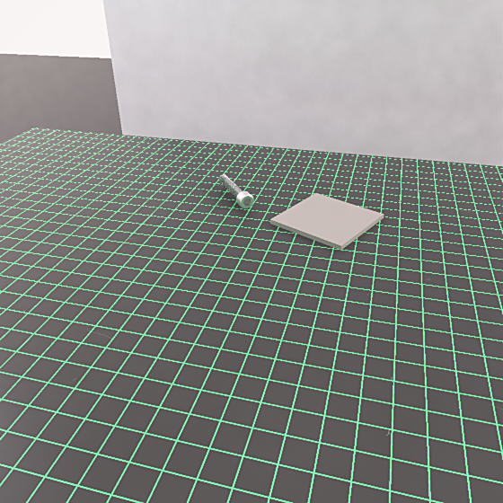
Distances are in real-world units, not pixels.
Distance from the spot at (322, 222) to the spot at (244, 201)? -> 10.1 centimeters.
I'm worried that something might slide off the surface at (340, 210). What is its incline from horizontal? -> 0 degrees.
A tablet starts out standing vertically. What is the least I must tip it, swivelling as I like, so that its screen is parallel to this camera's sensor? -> 31 degrees.
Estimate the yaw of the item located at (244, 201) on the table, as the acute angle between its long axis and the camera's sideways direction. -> 66 degrees.
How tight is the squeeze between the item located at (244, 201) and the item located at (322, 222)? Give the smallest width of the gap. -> 4.0 centimeters.
